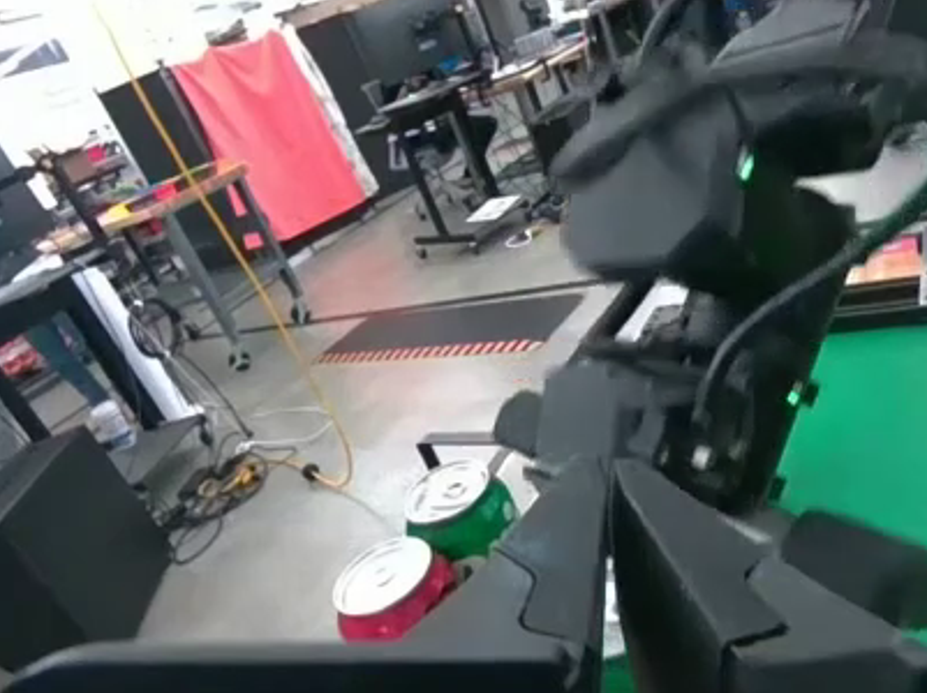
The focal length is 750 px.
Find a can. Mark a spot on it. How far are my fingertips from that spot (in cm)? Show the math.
Where the fingertips would meet: at (607, 488), depth ≈ 11.0 cm
Can: at (456, 509), depth ≈ 41.4 cm
Ahead = object depth − fingertip depth = 41.4 − 11.0 = 30.4 cm
Right of the fingertips ≈ -5.5 cm
Down from the fingertips ≈ 6.5 cm
Distance = √(ahead² + right² + down²) = √(30.4² + (-5.5)² + 6.5²) = 31.6 cm
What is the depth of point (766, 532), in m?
0.264
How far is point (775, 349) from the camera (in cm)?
27.5
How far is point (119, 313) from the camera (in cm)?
321.5
